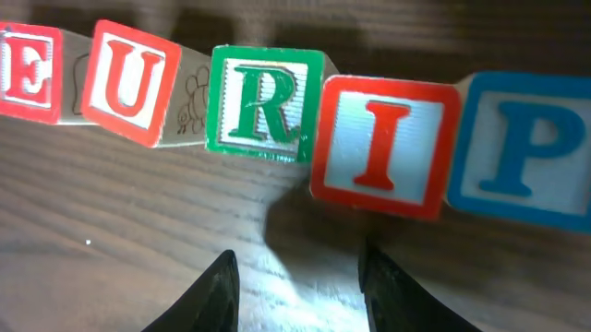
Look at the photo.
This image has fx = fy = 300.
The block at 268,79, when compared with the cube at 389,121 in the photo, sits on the left.
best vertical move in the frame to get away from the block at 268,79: down
